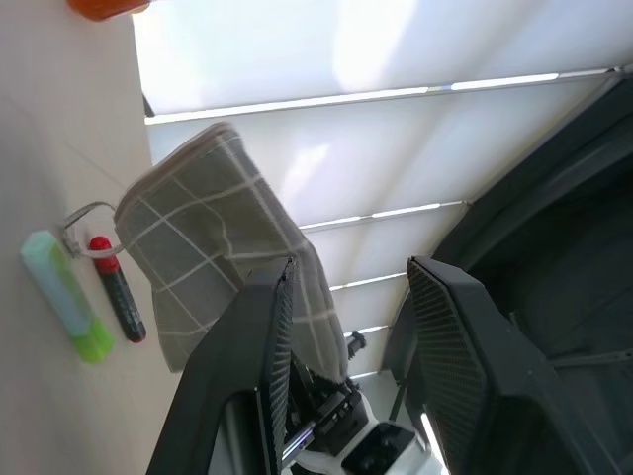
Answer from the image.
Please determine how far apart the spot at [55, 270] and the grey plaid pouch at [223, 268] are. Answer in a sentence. Taking depth into account, the spot at [55, 270] and the grey plaid pouch at [223, 268] are 13.4cm apart.
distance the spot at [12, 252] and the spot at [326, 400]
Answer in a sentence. The distance separating the spot at [12, 252] and the spot at [326, 400] is roughly 21.6cm.
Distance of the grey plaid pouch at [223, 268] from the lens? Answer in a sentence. The estimated depth of the grey plaid pouch at [223, 268] from the camera is 21.0cm.
